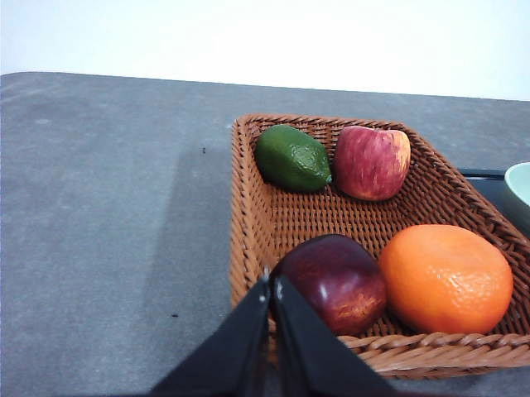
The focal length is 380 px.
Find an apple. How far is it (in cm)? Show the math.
Position in the image: (373, 157)
Opposite edges: (334, 160), (409, 168)
Size in pixels = sqrt((409 - 334)^2 + (168 - 160)^2) = 75 px
Actual size ≈ 6.8 cm
Depth = focal length * actual size / size in pixels = 380 * 6.8 / 75 = 34.5 cm
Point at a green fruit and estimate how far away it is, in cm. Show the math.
Position in the image: (291, 159)
Opposite edges: (257, 142), (331, 179)
Size in pixels = sqrt((331 - 257)^2 + (179 - 142)^2) = 83 px
Actual size ≈ 8.0 cm
Depth = focal length * actual size / size in pixels = 380 * 8.0 / 83 = 36.6 cm
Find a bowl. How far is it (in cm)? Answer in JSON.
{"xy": [516, 198], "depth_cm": 31.3}
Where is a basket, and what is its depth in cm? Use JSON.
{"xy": [273, 219], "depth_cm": 33.5}
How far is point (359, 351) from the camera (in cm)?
16.9
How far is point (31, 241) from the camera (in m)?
0.30
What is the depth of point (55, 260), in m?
0.29
